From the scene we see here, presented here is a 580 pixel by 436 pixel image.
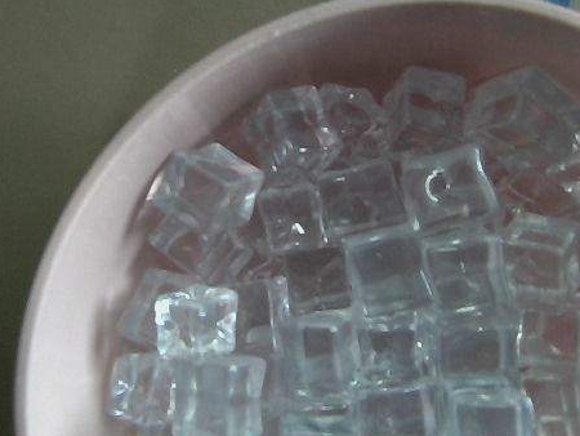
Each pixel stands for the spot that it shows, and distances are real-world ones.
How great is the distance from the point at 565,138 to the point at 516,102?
1.8 cm

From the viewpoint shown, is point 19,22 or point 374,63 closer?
point 374,63

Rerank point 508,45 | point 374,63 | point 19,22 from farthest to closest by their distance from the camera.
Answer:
point 19,22
point 374,63
point 508,45

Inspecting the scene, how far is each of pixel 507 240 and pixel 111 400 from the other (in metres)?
0.132

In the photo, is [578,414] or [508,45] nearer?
[508,45]

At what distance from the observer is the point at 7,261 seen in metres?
0.232

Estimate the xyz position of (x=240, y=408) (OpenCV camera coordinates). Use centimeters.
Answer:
(-1.5, 5.7, 18.3)

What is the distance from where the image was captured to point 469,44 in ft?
0.527

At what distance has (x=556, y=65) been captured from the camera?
162 millimetres

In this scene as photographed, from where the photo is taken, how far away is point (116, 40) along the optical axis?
225 millimetres

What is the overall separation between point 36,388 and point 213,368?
0.053 metres

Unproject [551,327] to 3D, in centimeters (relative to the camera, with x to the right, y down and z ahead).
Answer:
(8.2, 3.4, 19.1)

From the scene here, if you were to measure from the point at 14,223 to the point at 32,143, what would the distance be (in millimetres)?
32

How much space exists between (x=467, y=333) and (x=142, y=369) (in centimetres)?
10.0

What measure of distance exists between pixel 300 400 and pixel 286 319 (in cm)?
2.6

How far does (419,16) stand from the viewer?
5.63 inches

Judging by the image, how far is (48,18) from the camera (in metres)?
0.222

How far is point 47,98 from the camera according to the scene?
0.226m

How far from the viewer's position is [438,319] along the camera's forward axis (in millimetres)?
185

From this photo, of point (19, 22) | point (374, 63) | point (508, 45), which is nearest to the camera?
point (508, 45)

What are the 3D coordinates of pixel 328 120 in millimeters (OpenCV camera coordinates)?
(12, -30, 185)

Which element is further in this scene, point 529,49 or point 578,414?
point 578,414

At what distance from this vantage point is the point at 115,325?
19.0cm
